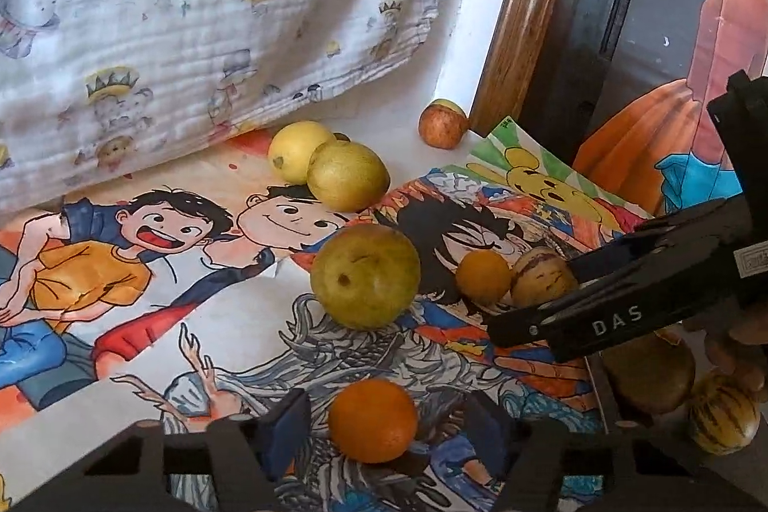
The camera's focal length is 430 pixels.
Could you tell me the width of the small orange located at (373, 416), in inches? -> roughly 1.3 inches
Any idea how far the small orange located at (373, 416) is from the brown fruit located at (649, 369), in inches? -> roughly 6.0 inches
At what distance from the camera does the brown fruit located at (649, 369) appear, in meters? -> roughly 0.193 meters
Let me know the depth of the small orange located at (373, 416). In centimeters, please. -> roughly 14.5 centimeters
